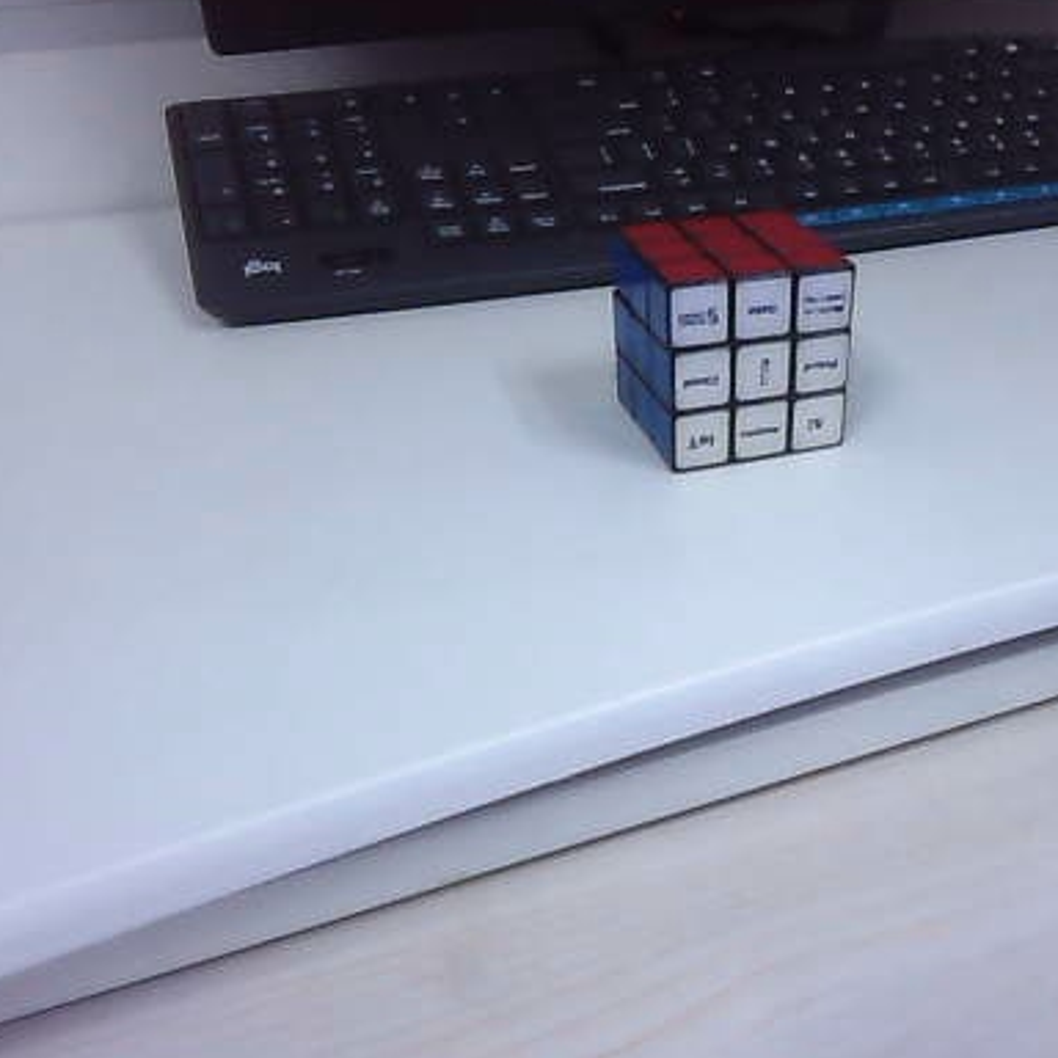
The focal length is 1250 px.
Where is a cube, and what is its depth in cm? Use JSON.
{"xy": [731, 307], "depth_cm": 35.5}
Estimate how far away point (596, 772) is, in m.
0.30
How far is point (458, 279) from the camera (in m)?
0.48
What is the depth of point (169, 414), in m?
0.41
